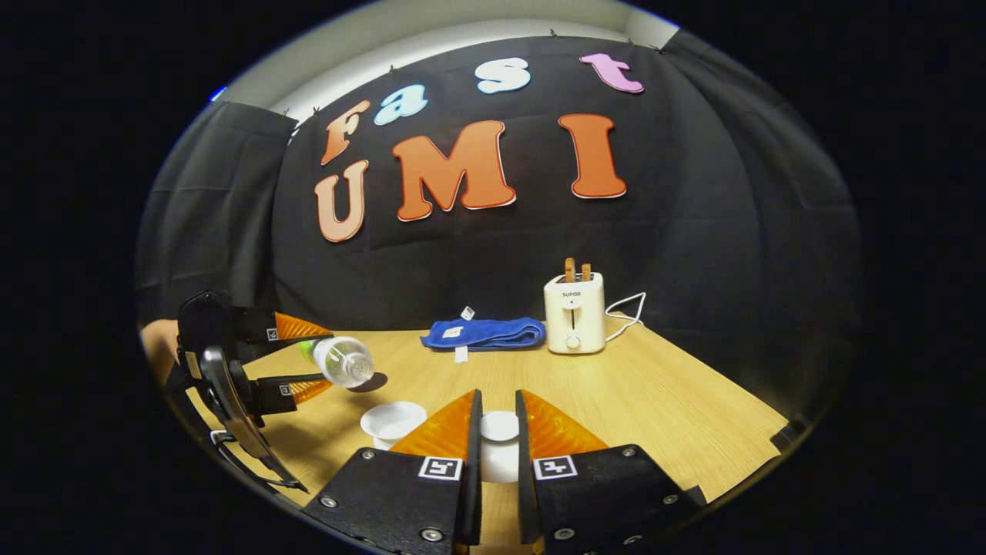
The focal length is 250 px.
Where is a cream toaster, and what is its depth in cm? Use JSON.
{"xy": [574, 312], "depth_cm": 44.2}
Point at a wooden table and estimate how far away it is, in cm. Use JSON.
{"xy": [655, 401], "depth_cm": 24.6}
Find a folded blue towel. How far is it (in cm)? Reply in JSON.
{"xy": [481, 333], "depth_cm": 59.9}
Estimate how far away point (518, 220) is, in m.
0.64
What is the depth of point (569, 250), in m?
0.63
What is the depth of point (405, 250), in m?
0.73
